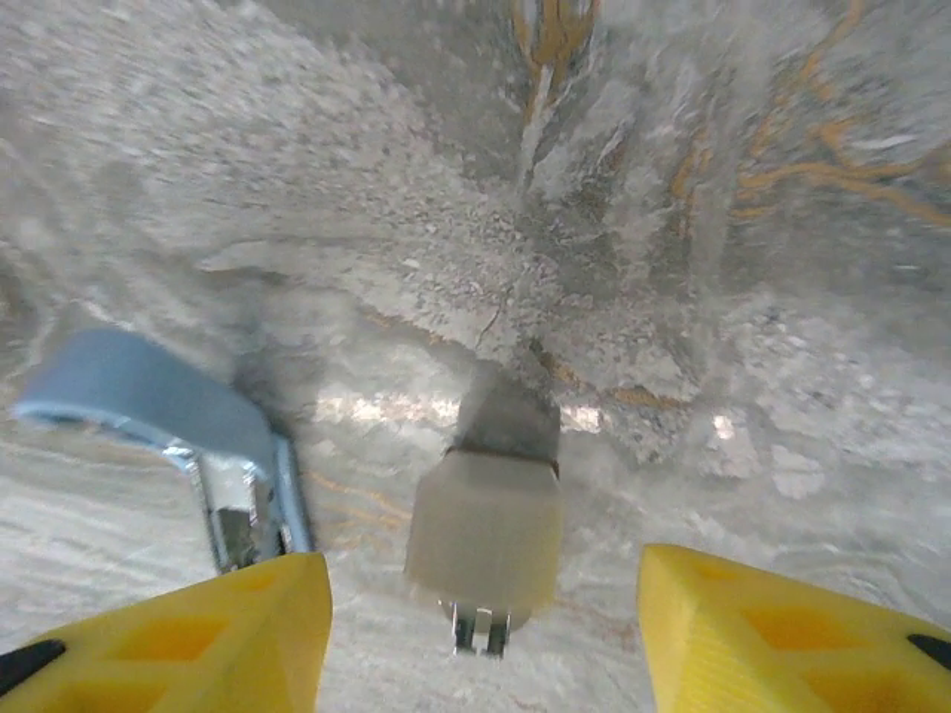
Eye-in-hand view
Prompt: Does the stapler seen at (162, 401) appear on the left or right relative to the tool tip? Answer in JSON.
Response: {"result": "left"}

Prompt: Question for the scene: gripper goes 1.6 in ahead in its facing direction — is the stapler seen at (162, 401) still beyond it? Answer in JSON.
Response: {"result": false}

